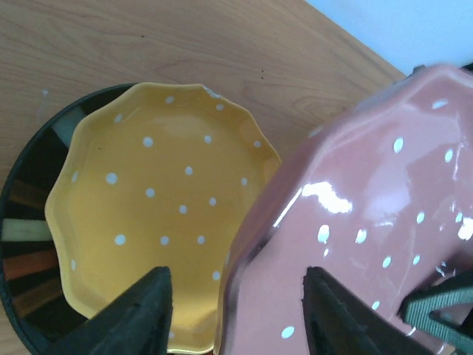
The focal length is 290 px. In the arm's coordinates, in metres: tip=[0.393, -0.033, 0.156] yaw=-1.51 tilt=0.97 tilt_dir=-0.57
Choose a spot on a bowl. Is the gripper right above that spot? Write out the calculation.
Bowl: pixel (168, 166)
Spot straight below the gripper: (234, 284)
Offset right in the picture ≈ 0.028 m (measured parallel to the ground, though from here the point appears left of the landing spot)
Offset up in the picture ≈ 0.077 m
Picture right, in the arm's axes = (cos(yaw), sin(yaw)) = (cos(-1.51), sin(-1.51)) = (0.061, -0.998)
Picture up, in the arm's axes = (-sin(yaw), cos(yaw)) = (0.998, 0.061)
Move = offset right * picture right + offset up * picture up = 0.028 * (0.061, -0.998) + 0.077 * (0.998, 0.061) = (0.079, -0.023) m
New position = tip + move = (0.393, -0.033) + (0.079, -0.023) = (0.472, -0.056) m
Distance to move = sqrt(0.079^2 + (-0.023)^2) = 0.082 m
Lined up (within 0.02 m)? 0.082 >= 0.02, so no
